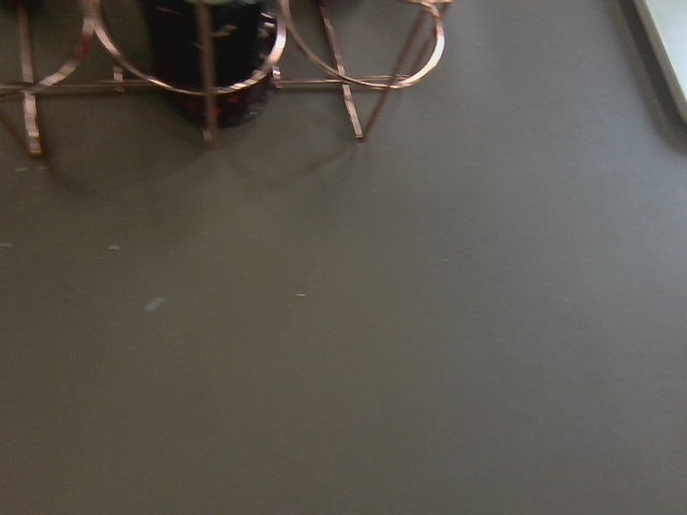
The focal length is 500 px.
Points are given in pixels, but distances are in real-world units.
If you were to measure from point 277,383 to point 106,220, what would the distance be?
0.119 meters

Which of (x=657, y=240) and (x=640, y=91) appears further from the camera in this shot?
(x=640, y=91)

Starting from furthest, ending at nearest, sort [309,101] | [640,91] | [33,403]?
[640,91] → [309,101] → [33,403]

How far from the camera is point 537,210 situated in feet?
1.061

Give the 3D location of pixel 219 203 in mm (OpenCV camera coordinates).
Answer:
(-67, -31, 271)

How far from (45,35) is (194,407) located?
218 millimetres

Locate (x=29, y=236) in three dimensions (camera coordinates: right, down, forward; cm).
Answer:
(-15.1, -1.1, 23.9)

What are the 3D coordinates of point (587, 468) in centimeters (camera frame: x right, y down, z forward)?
(13.7, 11.7, 28.0)

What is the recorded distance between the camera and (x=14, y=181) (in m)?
0.245

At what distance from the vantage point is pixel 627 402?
11.79 inches

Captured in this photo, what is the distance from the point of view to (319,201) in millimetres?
287

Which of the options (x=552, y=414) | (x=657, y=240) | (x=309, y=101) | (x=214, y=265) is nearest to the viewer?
(x=214, y=265)

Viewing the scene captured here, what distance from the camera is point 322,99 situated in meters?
0.309

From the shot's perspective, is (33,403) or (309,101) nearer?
(33,403)

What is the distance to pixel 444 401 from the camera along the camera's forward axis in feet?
0.883

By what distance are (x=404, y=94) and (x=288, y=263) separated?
0.142m

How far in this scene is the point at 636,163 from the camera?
36.0cm

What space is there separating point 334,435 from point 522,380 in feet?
0.374

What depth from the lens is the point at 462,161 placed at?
0.321 m

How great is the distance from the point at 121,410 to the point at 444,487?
0.163 meters

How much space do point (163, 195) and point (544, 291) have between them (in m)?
0.229

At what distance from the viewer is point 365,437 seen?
0.830ft

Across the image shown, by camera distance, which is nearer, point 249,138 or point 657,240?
point 249,138
